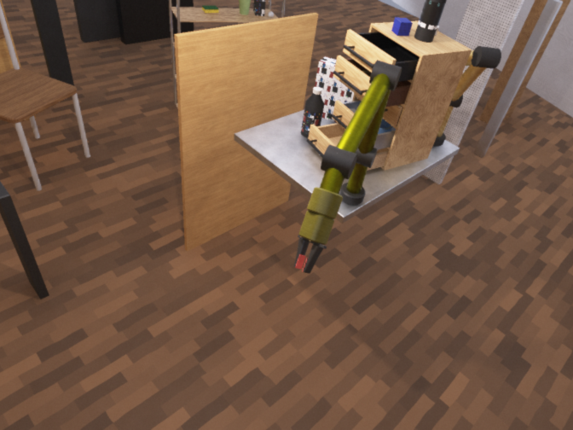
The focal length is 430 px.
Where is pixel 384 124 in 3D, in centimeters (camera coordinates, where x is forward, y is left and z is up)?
(154.7, -35.6, 32.5)

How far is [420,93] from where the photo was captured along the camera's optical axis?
1.332 metres

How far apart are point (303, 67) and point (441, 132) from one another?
2.614ft

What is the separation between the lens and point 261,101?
6.703 ft

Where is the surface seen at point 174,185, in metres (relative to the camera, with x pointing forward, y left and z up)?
(2.690, 0.681, 0.180)

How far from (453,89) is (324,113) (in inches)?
19.78

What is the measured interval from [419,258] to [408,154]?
1.123m

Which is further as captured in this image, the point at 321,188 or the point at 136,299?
the point at 136,299

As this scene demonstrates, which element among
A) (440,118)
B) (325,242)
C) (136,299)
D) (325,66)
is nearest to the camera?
(325,242)

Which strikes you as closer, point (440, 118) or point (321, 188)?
point (321, 188)

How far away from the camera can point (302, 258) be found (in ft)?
3.212

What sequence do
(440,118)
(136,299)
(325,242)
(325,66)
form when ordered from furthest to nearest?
(136,299), (325,66), (440,118), (325,242)

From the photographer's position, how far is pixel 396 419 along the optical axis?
1.766 meters

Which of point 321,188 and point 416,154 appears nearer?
point 321,188

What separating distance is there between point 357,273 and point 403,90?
4.076ft

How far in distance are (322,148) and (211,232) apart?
1.070 meters

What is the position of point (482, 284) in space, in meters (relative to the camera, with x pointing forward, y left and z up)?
(2.381, -1.101, -0.391)

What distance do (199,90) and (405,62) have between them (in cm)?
87.5

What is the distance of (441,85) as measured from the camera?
135.8cm

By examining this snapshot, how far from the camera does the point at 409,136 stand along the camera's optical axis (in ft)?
4.747

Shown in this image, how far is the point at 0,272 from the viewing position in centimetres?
208.5

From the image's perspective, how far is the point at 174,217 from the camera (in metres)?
2.488

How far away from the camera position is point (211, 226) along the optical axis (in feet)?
7.633
